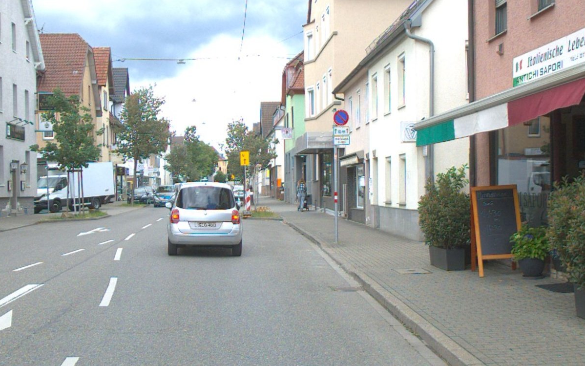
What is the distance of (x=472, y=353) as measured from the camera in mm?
7003

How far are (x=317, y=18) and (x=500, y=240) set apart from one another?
31250 millimetres

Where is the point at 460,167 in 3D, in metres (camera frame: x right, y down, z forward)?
(4.16, -0.35, 19.88)

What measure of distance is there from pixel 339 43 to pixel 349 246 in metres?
18.3

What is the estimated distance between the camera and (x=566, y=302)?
9481mm

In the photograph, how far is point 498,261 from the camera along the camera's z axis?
14357 millimetres

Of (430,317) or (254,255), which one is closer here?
(430,317)

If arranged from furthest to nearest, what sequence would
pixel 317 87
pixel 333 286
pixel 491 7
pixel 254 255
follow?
pixel 317 87 > pixel 254 255 > pixel 491 7 > pixel 333 286

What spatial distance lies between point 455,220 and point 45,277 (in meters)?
6.87

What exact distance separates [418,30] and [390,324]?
483 inches

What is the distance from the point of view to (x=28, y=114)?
42.5 meters

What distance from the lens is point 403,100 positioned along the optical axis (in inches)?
868

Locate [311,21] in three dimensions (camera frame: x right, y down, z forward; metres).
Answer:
(1.09, -8.73, 45.03)

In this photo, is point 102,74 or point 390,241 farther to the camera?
point 102,74

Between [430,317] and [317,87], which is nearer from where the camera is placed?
[430,317]

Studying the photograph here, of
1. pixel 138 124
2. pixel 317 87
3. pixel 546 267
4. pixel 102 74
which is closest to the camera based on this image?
pixel 546 267

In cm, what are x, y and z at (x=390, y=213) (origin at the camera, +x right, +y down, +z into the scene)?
(290, 85, 2350)

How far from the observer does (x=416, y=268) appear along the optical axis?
14013 millimetres

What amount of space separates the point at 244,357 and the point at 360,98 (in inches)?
921

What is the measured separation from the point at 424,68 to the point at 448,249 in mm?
7453

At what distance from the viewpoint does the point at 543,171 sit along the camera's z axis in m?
13.2

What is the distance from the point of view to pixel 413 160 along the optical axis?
20453 millimetres

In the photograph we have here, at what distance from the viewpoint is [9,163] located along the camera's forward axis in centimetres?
3820
